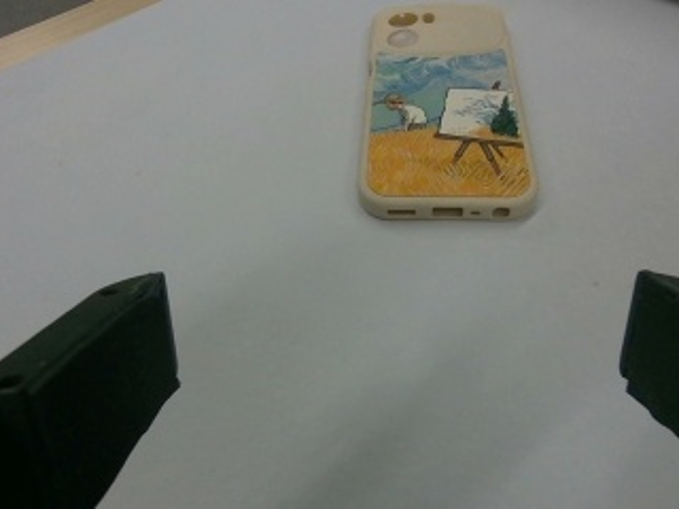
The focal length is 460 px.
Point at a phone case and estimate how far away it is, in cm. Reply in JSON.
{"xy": [446, 158], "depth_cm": 21.5}
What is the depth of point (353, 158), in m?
0.237
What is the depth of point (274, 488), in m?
0.148
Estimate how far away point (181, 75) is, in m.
0.286
